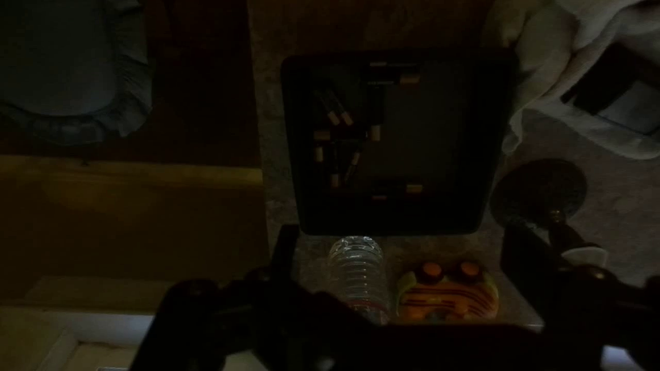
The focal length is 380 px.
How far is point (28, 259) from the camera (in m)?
0.759
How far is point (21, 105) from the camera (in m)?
0.483
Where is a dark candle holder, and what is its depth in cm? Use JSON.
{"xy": [541, 191], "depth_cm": 37.6}
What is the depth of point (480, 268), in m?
0.441
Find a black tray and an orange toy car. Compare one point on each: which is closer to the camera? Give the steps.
Black tray: pixel (394, 221), depth ≈ 36.6 cm
Orange toy car: pixel (449, 298), depth ≈ 42.3 cm
Comparison: 36.6 < 42.3
Closer: black tray
